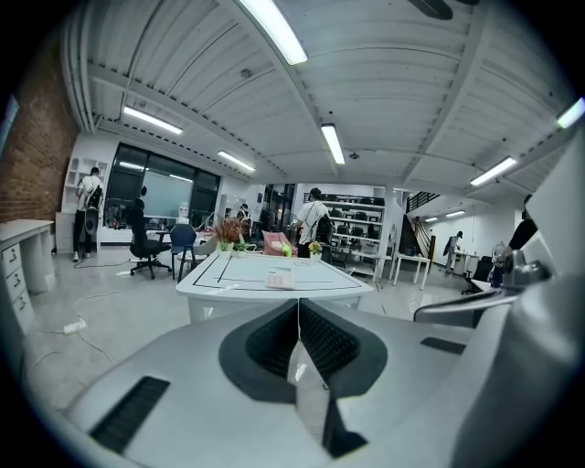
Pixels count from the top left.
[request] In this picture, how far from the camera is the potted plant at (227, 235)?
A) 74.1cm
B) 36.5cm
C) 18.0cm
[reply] A) 74.1cm
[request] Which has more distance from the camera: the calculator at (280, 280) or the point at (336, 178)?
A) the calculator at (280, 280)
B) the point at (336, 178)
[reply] B) the point at (336, 178)
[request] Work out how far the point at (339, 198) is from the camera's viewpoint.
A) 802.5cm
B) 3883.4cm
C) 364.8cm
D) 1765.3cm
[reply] C) 364.8cm
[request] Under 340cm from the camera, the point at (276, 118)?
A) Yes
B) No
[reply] A) Yes
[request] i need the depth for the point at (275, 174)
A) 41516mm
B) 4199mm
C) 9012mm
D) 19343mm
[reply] B) 4199mm
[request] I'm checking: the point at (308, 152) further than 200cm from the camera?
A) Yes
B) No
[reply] A) Yes
